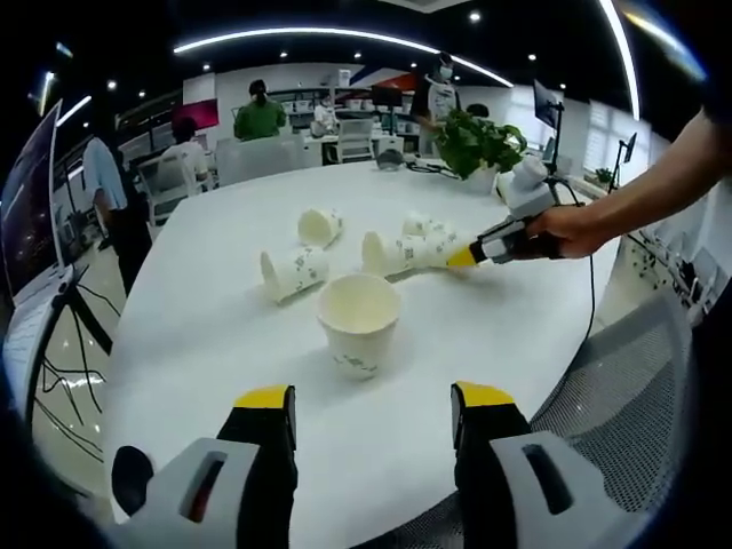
### Depth comparison between the white round table at 207,343 and the potted plant at 480,143: which is farther? Format: JSON
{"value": "potted plant"}

### Say the depth of the upright cup at 359,323. [inches] Format: JSON
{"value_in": 8.0}

### How far back from the lens is the surface at 297,135? [inches] Format: JSON
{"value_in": 38.8}

### Can you tell how far the surface at 251,151 is from the camera? [inches] Format: JSON
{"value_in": 35.4}

### Which one is more in the foreground, the surface at 296,144 or the surface at 468,79? Format: JSON
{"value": "surface at 296,144"}

### Identify the one closer to the camera: the surface at 284,327 or the surface at 300,445. Format: JSON
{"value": "surface at 300,445"}

### distance from camera to the surface at 311,445? [inches] Format: JSON
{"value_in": 7.0}

